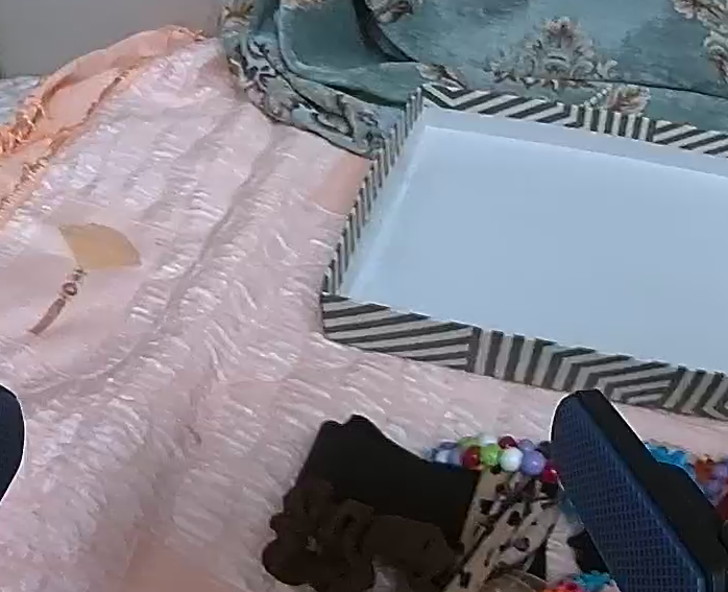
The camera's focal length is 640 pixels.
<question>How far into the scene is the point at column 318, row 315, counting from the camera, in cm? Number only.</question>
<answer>35</answer>
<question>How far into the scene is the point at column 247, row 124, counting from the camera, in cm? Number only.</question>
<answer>50</answer>
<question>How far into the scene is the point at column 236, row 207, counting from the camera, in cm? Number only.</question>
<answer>40</answer>
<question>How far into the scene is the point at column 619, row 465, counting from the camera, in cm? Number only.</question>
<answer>9</answer>
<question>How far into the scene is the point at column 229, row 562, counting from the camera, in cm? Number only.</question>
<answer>25</answer>
